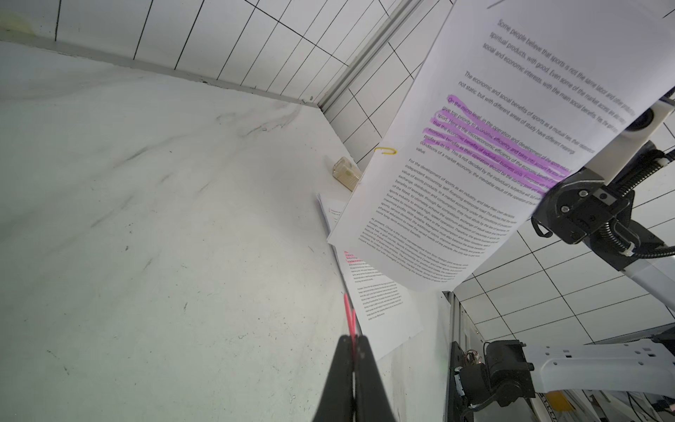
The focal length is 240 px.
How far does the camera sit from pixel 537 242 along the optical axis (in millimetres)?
645

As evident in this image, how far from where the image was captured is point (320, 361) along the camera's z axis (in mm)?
306

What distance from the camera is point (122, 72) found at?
1.003 ft

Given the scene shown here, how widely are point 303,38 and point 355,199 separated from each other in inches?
17.56

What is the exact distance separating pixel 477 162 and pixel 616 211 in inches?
7.48

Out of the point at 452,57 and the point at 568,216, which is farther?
the point at 568,216

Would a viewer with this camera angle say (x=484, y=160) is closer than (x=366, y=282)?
Yes

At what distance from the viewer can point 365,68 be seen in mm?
731

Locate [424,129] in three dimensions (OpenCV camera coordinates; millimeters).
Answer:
(63, -65, 200)

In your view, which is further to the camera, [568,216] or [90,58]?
[90,58]

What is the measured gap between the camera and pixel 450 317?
2.209 ft

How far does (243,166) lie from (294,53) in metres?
0.31

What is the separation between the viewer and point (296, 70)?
1.907 ft

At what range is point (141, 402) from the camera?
0.584 feet

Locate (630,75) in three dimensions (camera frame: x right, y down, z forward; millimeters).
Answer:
(189, -87, 159)

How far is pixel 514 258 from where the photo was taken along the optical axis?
67.7 cm

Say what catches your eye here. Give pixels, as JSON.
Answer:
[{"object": "yellow wire paperclip", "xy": [384, 151]}, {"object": "thin pink wire paperclip", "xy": [349, 317]}]

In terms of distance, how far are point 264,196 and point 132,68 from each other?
0.24m
